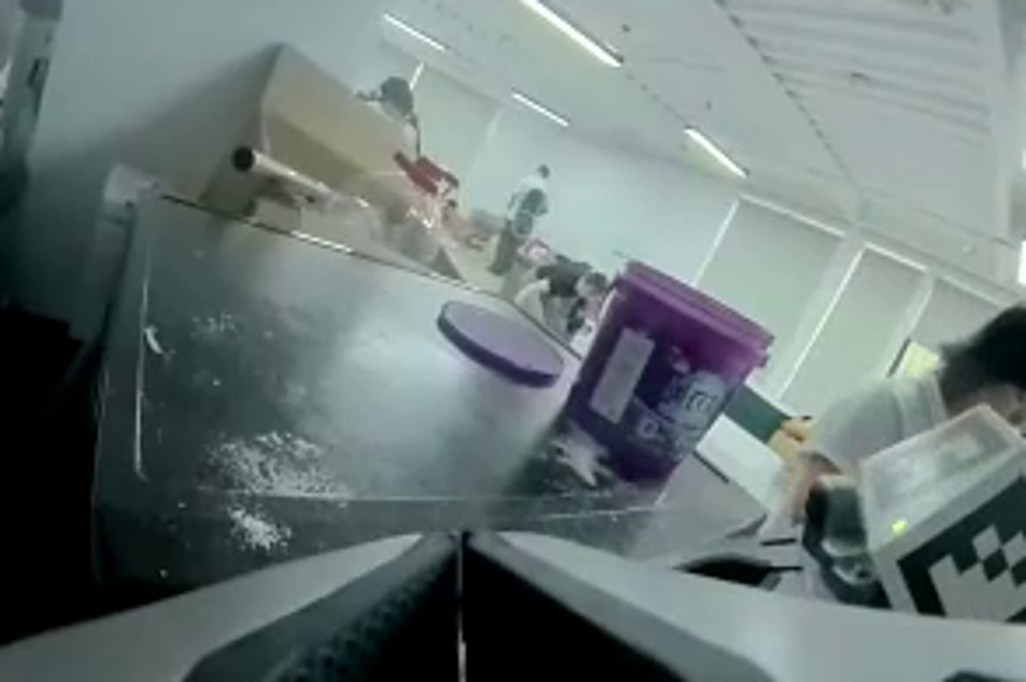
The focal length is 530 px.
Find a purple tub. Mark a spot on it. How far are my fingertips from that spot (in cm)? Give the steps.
Where the fingertips would meet: at (488, 524), depth ~ 11.0 cm
Purple tub: at (663, 379), depth ~ 43.7 cm
Forward = object depth - fingertip depth = 43.7 - 11.0 = 32.7 cm
Right of the fingertips ~ 17.5 cm
Down from the fingertips ~ 3.2 cm
Total distance = sqrt(forward**2 + right**2 + down**2) = sqrt(32.7**2 + 17.5**2 + 3.2**2) = 37.2 cm
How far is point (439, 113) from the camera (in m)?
5.408
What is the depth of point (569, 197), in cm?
555.4
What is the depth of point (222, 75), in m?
1.342
